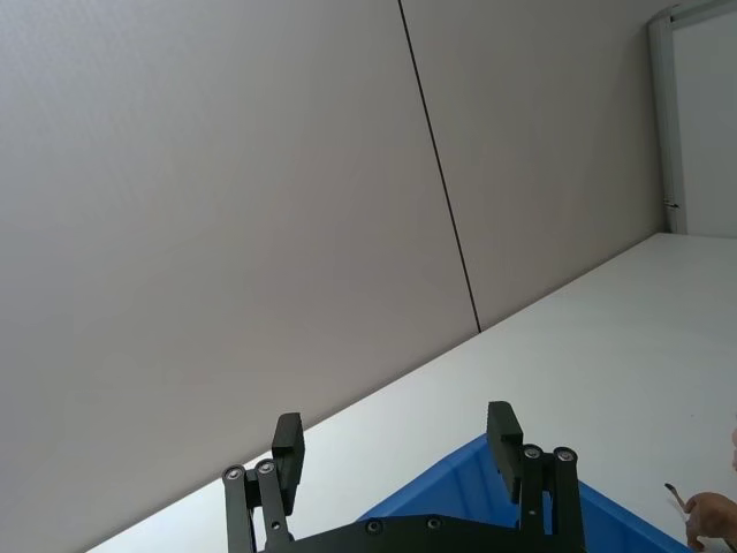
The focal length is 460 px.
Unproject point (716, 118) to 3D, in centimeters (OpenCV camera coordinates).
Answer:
(52.2, -22.8, 67.7)

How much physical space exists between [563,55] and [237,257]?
560mm

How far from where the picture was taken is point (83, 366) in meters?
0.452

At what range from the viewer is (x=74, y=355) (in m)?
0.448

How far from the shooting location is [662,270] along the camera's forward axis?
690 millimetres

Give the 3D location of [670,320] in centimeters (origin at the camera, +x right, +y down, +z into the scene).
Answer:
(37.7, 6.4, 56.4)

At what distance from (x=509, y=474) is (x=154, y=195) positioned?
0.434 meters

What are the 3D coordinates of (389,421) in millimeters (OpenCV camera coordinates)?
(23, 178, 534)

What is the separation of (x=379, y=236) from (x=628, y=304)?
361 mm

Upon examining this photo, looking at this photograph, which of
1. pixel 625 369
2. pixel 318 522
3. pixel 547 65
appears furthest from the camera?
pixel 547 65

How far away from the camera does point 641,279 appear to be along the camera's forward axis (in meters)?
0.682

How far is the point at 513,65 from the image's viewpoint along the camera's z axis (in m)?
0.638

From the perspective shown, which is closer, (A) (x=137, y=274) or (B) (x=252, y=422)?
(A) (x=137, y=274)

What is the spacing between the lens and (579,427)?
17.36 inches

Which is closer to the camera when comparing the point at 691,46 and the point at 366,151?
the point at 366,151

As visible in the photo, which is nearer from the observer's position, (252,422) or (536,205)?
(252,422)

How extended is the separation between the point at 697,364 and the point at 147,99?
63.1 cm

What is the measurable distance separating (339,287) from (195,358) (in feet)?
0.611

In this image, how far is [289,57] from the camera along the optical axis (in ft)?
1.660

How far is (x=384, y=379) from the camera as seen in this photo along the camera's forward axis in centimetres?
62.1

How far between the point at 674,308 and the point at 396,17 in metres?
0.513

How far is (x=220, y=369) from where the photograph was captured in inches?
20.30

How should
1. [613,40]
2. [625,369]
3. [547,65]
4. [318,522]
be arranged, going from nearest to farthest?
[318,522], [625,369], [547,65], [613,40]
